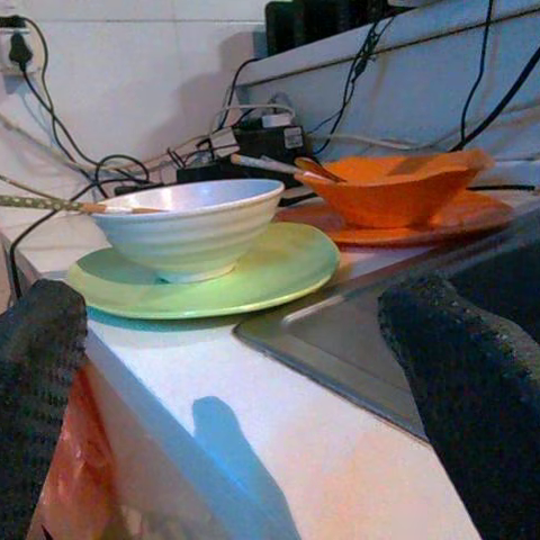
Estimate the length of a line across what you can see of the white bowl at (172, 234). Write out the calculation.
Actual size: about 11.9 cm
Opposite edges: (110, 242), (268, 223)
Size in the image = sqrt((268 - 110)^2 + (242 - 223)^2) = 159 px
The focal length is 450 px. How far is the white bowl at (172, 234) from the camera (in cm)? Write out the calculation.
Depth = focal length * actual size / size in the image = 450 * 11.9 / 159 = 33.7 cm
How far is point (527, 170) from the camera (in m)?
0.523
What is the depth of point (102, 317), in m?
0.322
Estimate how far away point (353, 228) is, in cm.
45.5
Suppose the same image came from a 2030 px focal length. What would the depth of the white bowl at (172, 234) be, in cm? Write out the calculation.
Depth = focal length * actual size / size in the image = 2030 * 11.9 / 159 = 151.9 cm
